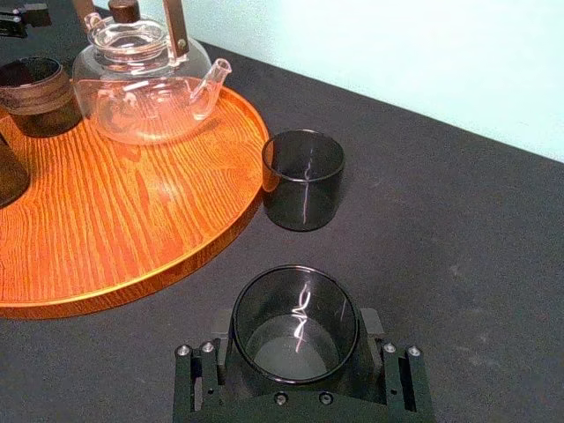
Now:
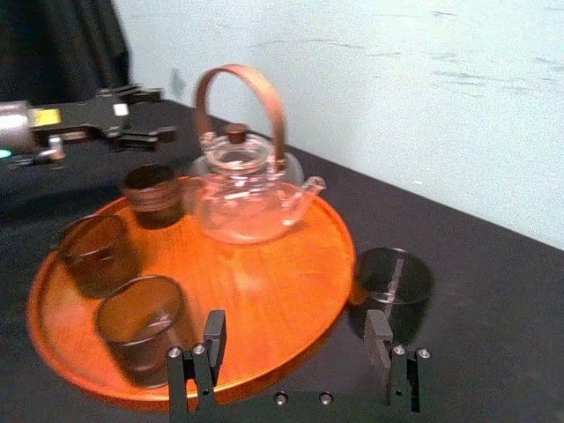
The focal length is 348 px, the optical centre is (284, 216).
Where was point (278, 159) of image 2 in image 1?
[177, 41]
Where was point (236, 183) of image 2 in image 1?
[133, 71]
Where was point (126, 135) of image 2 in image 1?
out of view
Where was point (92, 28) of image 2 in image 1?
out of view
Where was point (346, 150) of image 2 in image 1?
[266, 43]
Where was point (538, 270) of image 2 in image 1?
[450, 151]
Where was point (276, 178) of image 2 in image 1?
[179, 64]
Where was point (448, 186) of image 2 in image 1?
[370, 76]
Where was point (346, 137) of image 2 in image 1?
[265, 28]
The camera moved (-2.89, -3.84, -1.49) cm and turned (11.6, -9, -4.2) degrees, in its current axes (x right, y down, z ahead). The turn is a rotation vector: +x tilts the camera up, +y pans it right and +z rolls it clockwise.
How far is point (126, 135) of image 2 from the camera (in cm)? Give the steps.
In image 1: out of view, so can't triangulate
Estimated depth: about 39.5 cm
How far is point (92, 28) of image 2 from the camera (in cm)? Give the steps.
In image 1: out of view, so can't triangulate
Estimated depth: about 87.9 cm
